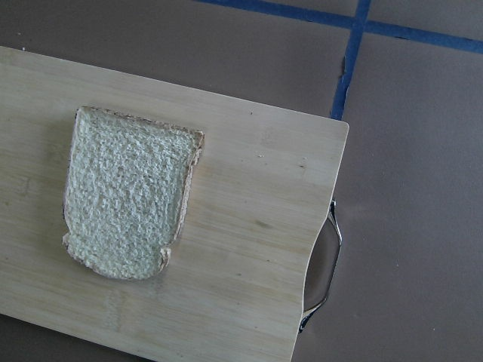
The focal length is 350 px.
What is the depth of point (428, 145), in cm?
29.5
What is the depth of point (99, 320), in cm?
31.6
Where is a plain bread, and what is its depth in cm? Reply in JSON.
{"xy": [128, 191], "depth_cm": 30.0}
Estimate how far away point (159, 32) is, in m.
0.318
